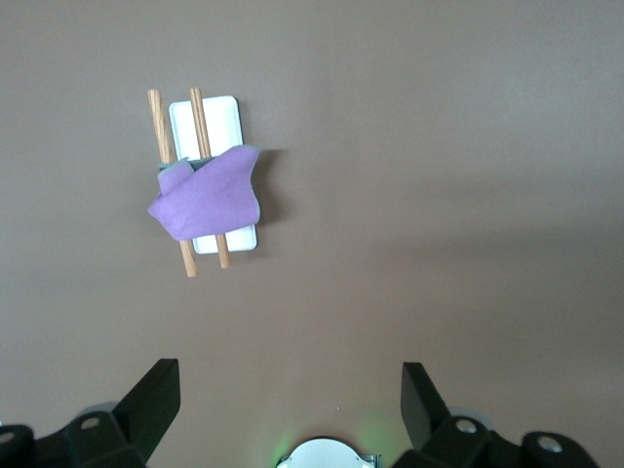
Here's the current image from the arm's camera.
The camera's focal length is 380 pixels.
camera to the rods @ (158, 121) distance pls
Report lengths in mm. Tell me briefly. About 459 millimetres.
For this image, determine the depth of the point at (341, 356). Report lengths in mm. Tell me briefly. 658 millimetres, roughly.
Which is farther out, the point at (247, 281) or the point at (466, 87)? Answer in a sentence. The point at (247, 281) is more distant.
